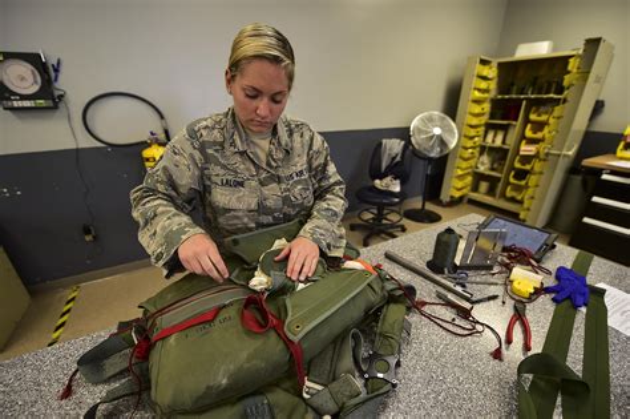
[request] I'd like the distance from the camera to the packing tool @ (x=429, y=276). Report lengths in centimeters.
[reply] It's about 99.2 centimeters away.
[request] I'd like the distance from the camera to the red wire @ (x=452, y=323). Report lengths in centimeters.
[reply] It's about 84.9 centimeters away.
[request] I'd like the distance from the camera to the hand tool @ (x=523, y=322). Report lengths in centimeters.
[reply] It's about 84.0 centimeters away.
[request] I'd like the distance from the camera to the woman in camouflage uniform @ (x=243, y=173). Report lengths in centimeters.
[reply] It's about 96.2 centimeters away.
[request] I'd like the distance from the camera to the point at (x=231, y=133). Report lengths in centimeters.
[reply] It's about 94.1 centimeters away.
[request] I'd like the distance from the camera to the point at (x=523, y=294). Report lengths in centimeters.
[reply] It's about 92.3 centimeters away.
